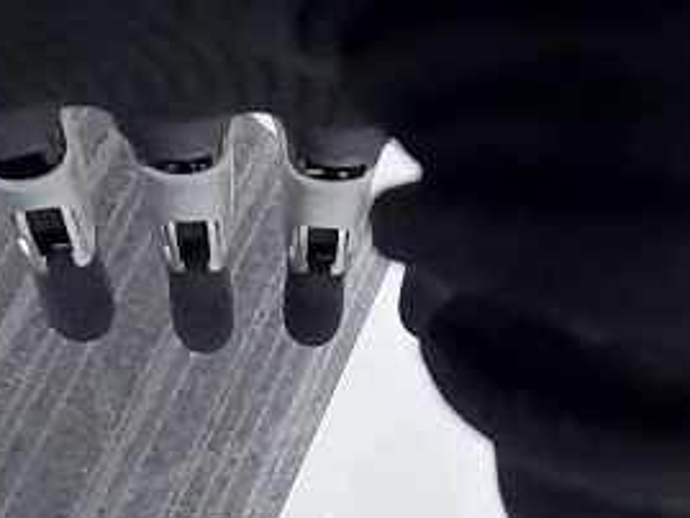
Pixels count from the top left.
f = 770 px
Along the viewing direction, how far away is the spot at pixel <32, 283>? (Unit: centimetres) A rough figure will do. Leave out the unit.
53

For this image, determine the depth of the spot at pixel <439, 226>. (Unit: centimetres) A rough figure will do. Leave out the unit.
6

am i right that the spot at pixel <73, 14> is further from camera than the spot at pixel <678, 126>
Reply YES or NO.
YES

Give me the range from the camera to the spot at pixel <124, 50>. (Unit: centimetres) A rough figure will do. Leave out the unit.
8

